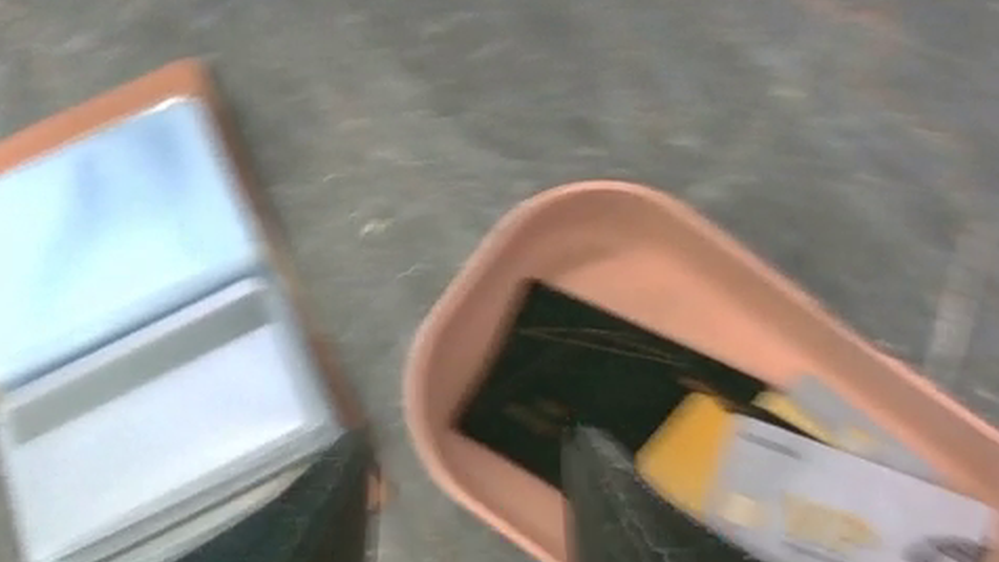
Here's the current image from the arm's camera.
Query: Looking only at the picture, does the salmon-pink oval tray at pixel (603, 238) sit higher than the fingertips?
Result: yes
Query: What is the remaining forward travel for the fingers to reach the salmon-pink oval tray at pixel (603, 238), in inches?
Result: 4.8 inches
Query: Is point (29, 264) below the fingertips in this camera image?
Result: no
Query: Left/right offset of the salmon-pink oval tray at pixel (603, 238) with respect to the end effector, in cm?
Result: 4.0 centimeters right
